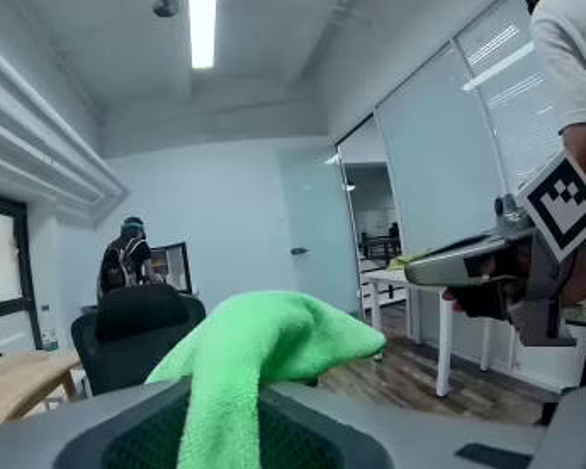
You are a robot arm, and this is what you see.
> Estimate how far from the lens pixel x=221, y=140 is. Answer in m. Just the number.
3.16
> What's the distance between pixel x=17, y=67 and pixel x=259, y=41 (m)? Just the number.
2.59
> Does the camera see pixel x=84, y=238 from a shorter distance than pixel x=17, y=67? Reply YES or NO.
NO
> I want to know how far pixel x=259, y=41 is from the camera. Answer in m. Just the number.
2.79
